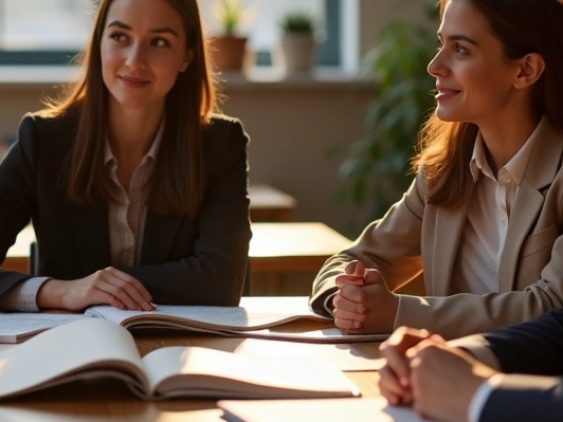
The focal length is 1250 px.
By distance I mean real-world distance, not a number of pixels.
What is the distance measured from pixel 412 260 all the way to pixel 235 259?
13.5 inches

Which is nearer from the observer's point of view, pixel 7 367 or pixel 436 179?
pixel 7 367

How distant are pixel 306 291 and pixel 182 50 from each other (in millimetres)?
2830

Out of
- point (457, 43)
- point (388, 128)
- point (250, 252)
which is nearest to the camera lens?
point (457, 43)

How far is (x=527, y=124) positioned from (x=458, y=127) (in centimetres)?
14

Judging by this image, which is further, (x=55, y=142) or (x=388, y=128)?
(x=388, y=128)

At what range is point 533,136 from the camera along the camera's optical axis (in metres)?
2.13

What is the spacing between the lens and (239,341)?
5.95 feet

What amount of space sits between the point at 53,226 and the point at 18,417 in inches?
41.1

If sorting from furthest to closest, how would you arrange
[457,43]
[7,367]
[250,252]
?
[250,252]
[457,43]
[7,367]

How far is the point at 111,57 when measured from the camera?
240cm

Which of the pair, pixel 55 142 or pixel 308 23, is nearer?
pixel 55 142

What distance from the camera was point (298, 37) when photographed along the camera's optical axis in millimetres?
5096

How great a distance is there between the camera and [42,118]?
7.90 feet

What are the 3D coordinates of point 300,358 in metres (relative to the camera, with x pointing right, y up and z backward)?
(0.02, -0.19, -1.68)

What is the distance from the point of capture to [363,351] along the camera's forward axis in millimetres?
1789

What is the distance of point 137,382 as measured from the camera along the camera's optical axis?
58.1 inches

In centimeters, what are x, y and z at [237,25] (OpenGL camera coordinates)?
(-18, 76, -513)

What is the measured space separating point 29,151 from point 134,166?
212mm

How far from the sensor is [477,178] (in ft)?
7.40

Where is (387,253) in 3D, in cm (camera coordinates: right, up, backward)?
(19, -8, -236)

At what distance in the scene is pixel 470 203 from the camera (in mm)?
2250

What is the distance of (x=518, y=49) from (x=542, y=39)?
45mm
